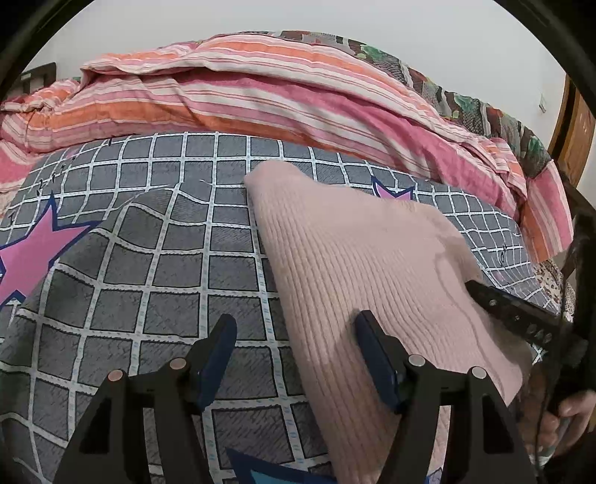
Estimate the distance between the camera and the point at <442, 401>. I need it in cm.
6.1 centimetres
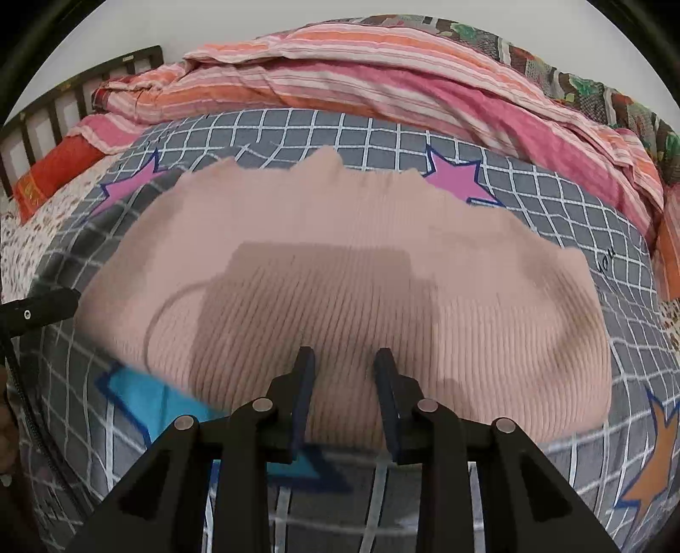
Estimate the distance between the camera and the point at <347, 74>. I need it in cm.
31.6 centimetres
